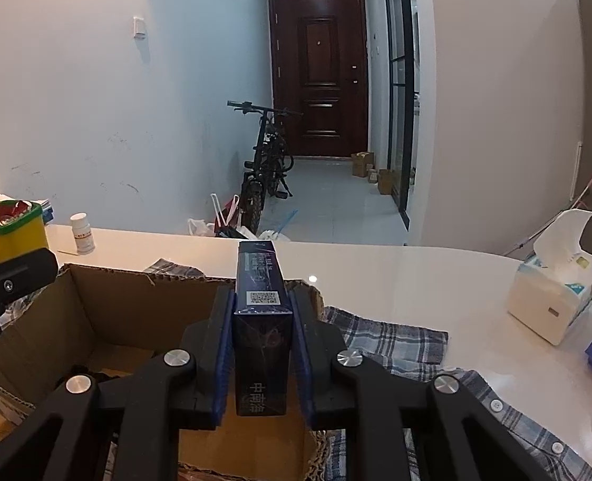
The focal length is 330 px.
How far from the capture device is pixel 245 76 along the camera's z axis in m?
2.60

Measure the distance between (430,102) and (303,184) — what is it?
192.7 centimetres

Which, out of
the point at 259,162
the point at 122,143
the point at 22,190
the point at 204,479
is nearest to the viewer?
the point at 204,479

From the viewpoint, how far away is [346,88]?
3.66 m

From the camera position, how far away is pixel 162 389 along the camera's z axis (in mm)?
62

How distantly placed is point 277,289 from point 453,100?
4.846 feet

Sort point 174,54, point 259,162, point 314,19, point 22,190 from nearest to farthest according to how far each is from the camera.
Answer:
point 22,190 → point 174,54 → point 259,162 → point 314,19

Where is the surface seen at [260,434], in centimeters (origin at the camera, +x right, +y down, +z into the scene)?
(-2.1, 13.7, 19.7)

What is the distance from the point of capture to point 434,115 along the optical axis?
4.263 ft

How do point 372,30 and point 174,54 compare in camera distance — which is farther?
point 372,30

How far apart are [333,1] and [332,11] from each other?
0.15 m

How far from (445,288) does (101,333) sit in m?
0.39

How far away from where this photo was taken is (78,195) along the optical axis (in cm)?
85.9

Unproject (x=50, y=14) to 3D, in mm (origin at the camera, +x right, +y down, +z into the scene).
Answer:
(-697, -651, 558)

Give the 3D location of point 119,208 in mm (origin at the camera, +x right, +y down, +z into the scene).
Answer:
(-668, -113, 1101)

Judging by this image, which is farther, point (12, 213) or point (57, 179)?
point (57, 179)

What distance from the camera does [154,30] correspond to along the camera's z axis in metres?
1.13

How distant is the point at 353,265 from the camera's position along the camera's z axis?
0.43 meters

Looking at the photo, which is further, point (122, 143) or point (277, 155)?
point (277, 155)

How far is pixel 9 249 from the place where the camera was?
0.34 meters

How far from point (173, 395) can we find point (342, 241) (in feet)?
6.83

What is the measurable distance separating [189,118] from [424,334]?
167.7 cm

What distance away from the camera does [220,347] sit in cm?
8.0
